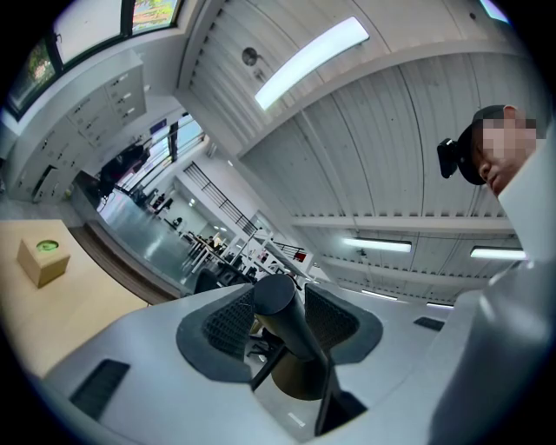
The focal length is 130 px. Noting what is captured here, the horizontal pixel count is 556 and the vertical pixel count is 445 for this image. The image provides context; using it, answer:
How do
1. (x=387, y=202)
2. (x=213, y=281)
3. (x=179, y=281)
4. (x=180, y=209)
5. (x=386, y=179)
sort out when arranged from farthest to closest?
1. (x=180, y=209)
2. (x=179, y=281)
3. (x=387, y=202)
4. (x=386, y=179)
5. (x=213, y=281)

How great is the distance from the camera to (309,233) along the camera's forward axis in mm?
3483

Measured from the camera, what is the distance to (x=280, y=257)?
114.99 inches

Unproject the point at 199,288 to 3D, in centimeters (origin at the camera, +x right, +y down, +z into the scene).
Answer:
(-61.4, 52.0, 85.1)

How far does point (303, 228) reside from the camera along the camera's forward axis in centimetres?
344.7

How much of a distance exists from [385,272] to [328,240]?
5.842ft

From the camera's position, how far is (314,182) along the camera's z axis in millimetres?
2068

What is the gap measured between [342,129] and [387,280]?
417.4 cm

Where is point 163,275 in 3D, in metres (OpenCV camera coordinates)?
(-1.945, 0.934, 1.687)

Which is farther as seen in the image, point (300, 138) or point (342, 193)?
point (342, 193)

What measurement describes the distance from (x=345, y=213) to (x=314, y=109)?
1.70 meters

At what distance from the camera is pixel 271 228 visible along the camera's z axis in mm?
7020

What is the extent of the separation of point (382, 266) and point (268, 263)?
113.94 inches

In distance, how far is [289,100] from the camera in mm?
1227

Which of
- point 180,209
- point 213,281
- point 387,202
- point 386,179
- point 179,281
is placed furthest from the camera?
point 180,209

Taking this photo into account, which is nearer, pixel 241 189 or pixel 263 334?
pixel 263 334

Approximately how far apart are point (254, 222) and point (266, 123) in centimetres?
531.6

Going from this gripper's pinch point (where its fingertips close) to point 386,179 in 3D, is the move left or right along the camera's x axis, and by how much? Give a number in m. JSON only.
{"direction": "right", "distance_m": 1.325}

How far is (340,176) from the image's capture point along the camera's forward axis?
1.73m

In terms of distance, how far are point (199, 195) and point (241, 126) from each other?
459.0 cm

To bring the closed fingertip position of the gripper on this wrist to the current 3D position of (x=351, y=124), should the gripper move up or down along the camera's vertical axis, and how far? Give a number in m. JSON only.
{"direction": "up", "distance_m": 1.082}

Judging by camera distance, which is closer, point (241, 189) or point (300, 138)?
point (300, 138)

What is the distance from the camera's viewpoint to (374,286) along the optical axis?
383.1cm

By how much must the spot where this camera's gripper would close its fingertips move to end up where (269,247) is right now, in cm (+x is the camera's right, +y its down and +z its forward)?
(-20.4, 48.7, 249.9)

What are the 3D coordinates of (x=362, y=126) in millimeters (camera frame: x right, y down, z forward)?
(871, -988, 1065)

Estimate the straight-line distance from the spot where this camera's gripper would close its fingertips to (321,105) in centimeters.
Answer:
170.3

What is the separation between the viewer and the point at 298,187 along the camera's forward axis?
2378 mm
